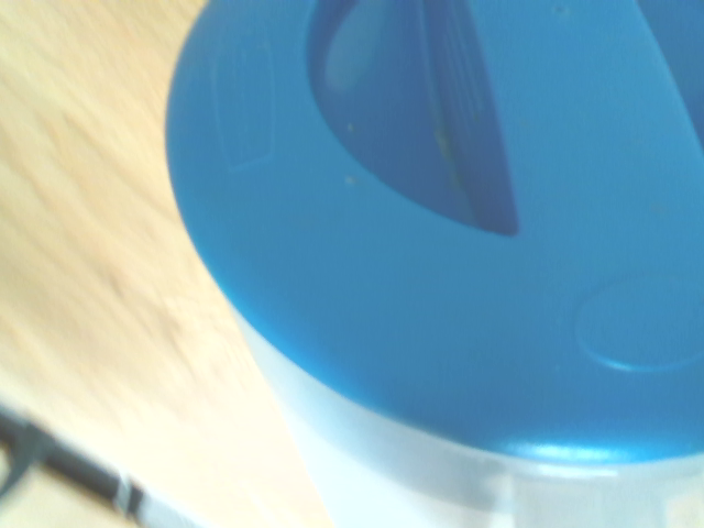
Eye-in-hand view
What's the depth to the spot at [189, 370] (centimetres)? 40.0
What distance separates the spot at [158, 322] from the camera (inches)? 15.2
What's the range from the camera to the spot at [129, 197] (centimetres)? 35.7
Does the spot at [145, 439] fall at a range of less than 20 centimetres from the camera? No.
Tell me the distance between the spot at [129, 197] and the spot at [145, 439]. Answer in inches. 6.1
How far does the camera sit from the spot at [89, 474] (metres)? 0.487
